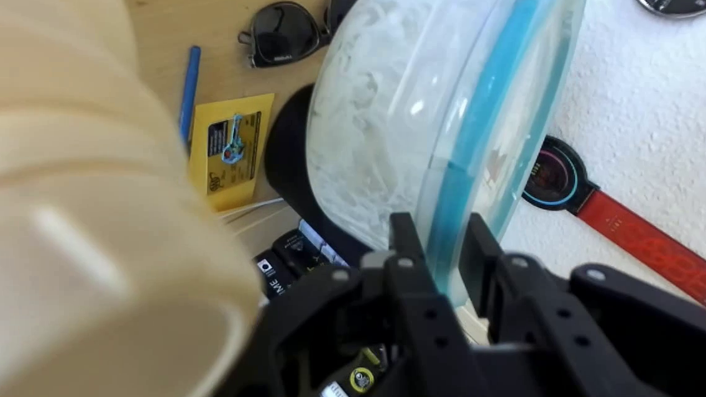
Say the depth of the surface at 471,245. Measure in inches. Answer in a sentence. The surface at 471,245 lies at roughly 6.0 inches from the camera.
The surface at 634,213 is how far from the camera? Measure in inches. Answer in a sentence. From the lens, the surface at 634,213 is about 17.0 inches away.
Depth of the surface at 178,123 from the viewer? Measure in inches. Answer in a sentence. The camera's distance to the surface at 178,123 comes out to 14.3 inches.
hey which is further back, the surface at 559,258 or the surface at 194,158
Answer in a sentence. Between the surface at 559,258 and the surface at 194,158, the one lying at greater depth is the surface at 559,258.
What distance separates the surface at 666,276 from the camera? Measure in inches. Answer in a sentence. The estimated depth of the surface at 666,276 from the camera is 17.1 inches.
